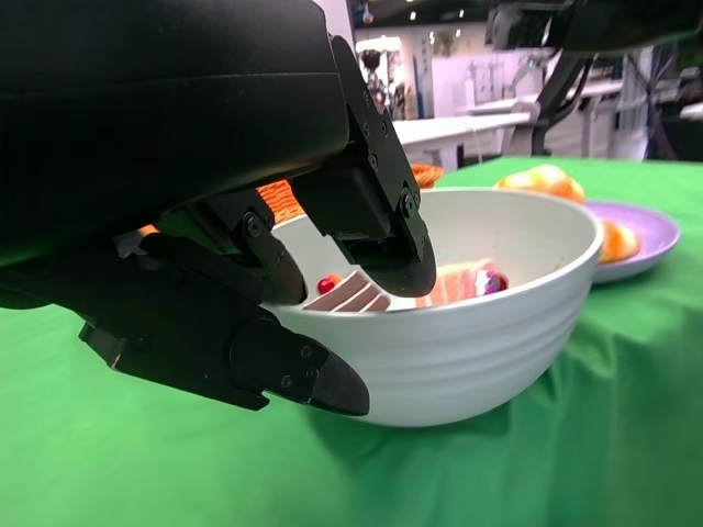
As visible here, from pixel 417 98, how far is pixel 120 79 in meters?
6.310

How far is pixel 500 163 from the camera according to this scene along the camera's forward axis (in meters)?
0.857

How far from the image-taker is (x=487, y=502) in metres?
0.191

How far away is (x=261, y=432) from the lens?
0.817 feet

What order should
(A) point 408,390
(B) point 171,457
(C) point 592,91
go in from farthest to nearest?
(C) point 592,91
(B) point 171,457
(A) point 408,390

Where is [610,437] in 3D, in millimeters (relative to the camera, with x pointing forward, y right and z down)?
(215, 128, 88)

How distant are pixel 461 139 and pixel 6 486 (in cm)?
129.1

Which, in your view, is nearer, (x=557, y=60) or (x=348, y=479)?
(x=348, y=479)

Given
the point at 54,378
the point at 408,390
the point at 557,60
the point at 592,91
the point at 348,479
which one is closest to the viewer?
the point at 408,390

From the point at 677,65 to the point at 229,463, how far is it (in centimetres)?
325.1

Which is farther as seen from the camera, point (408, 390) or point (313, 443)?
point (313, 443)

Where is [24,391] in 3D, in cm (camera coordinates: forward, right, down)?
(32.3, -25.5, 9.7)

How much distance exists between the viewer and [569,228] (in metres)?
0.251

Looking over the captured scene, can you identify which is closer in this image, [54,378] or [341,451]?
[341,451]

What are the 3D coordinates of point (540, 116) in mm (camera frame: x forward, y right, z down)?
(1826, 783, -634)

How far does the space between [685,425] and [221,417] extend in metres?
0.257

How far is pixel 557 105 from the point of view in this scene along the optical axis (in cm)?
184.4

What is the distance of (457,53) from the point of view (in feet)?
19.610

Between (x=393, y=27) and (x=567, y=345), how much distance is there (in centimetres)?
616.1

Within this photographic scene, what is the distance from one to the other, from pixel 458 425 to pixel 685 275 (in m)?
0.247

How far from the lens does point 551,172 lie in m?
0.369

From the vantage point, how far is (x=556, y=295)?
6.60 inches

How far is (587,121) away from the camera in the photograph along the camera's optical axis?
10.620ft
